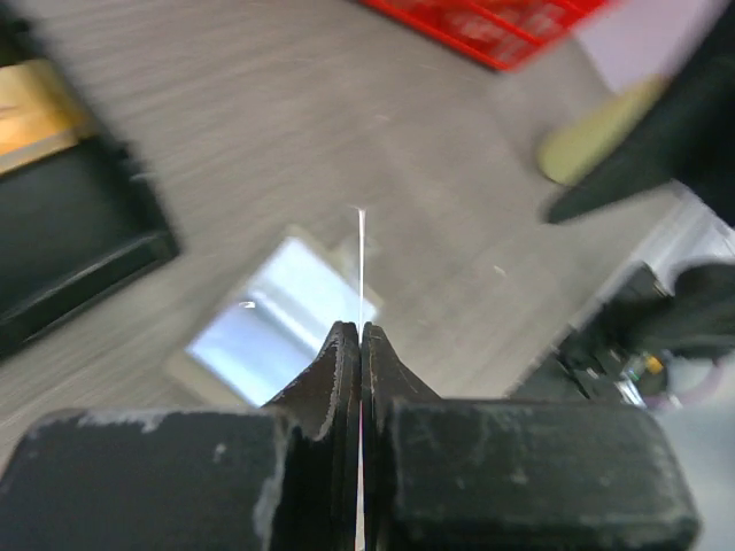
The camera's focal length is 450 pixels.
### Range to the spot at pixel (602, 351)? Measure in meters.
The depth is 0.485 meters.

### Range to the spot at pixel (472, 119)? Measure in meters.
The depth is 0.493 meters.

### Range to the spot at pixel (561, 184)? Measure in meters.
The depth is 0.531 meters.

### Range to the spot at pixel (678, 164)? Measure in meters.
The depth is 0.204 meters.

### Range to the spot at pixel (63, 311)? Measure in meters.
The depth is 0.265 meters.

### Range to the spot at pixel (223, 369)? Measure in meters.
The depth is 0.312 meters.

